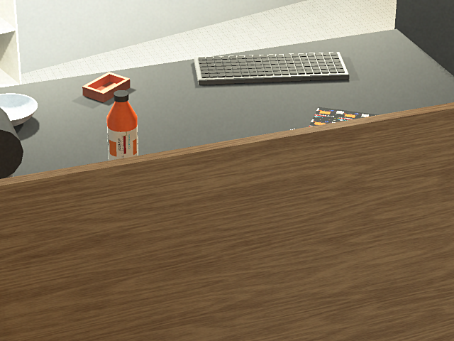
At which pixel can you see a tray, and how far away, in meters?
(106, 87), 3.104 meters

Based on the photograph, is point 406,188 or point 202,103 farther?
point 202,103

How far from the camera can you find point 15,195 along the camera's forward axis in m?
2.030

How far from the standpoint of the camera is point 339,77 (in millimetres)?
3151

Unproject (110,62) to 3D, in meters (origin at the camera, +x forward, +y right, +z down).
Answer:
(5.342, -0.468, -0.431)

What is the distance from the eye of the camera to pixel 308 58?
3.225 metres

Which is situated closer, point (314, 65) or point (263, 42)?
point (314, 65)

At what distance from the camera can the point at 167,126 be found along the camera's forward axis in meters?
2.939

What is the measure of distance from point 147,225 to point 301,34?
3.550 meters

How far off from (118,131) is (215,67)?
550 mm

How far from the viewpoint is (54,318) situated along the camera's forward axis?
216.4 centimetres

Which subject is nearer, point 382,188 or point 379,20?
point 382,188

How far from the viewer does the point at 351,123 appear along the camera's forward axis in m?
2.199

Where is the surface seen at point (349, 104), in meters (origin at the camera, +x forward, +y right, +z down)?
(3.044, 0.279, -0.151)

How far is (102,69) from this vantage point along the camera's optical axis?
17.351 ft

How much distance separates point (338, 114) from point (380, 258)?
58.4cm

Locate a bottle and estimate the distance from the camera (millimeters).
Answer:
(122, 128), 2686 millimeters

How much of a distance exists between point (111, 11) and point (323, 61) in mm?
2300

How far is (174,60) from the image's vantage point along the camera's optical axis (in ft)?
17.619
